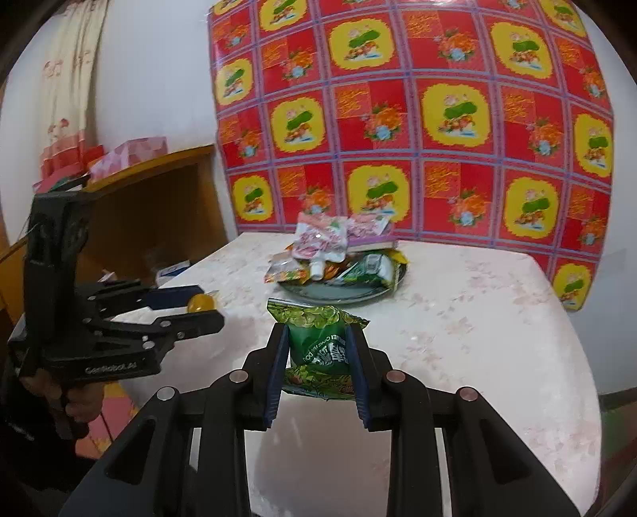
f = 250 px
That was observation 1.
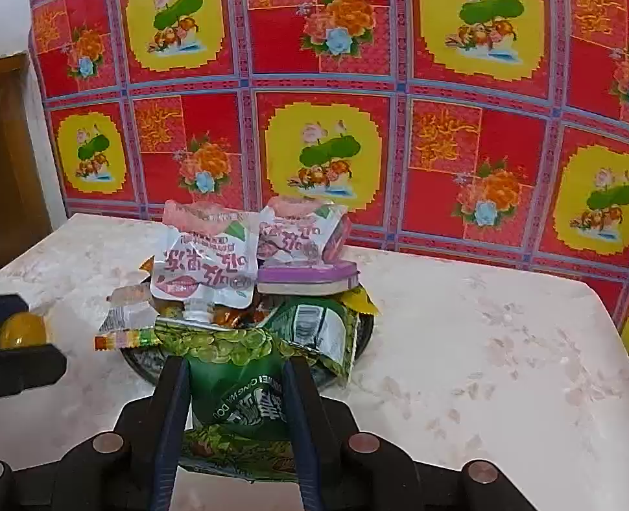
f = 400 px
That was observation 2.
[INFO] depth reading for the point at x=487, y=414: 8.3 inches.
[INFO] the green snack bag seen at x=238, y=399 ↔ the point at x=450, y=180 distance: 12.3 inches.
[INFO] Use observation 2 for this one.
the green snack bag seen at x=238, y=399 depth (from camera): 4.4 inches.
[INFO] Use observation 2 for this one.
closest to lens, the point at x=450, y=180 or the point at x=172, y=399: The point at x=172, y=399.
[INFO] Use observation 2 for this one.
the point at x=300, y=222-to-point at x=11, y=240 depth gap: 7.1 inches.
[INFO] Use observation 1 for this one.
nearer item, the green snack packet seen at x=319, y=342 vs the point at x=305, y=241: The green snack packet seen at x=319, y=342.
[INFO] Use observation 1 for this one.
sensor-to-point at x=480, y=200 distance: 13.5 inches.
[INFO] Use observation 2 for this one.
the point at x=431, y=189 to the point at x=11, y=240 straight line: 23.7 inches.
